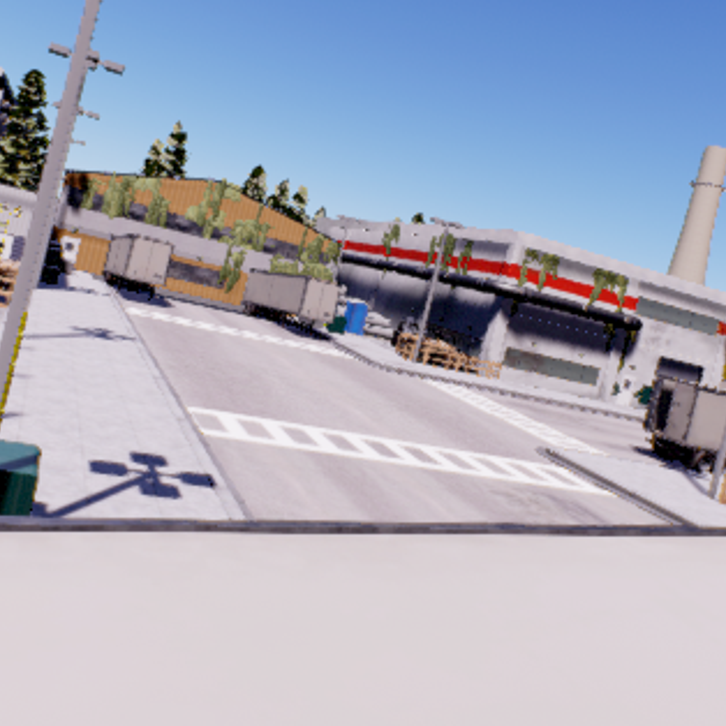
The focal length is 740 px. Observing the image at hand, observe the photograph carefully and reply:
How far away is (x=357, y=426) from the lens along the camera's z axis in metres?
26.3

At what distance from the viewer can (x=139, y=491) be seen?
13.9 m

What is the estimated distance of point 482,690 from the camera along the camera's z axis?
1.98 m

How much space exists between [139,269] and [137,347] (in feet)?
62.6

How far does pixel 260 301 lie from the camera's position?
60.1m

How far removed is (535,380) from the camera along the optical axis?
57.3 m

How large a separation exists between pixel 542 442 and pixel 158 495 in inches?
885

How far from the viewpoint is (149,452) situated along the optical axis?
53.7ft

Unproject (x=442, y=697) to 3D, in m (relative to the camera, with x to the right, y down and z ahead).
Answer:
(0.19, 0.80, 1.92)

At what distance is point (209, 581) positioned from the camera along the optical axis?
2273 millimetres

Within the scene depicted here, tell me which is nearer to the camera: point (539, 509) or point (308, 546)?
point (308, 546)

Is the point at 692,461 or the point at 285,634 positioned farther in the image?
the point at 692,461

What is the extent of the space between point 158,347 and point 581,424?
24461mm

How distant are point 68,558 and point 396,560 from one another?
1.08 meters

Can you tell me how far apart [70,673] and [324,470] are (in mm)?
18033

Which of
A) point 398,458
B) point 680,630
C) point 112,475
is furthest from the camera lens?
point 398,458

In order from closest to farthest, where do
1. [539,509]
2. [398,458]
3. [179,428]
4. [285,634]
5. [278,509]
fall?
1. [285,634]
2. [278,509]
3. [179,428]
4. [539,509]
5. [398,458]

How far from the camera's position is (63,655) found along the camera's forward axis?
180cm

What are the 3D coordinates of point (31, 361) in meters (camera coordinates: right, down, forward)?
(-9.91, -0.10, 21.83)

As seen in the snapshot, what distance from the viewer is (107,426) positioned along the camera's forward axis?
17.4 meters

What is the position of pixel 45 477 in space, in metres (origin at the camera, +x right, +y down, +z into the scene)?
(-5.69, 1.98, 13.34)

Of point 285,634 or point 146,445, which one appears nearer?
point 285,634

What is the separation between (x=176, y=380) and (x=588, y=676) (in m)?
25.0
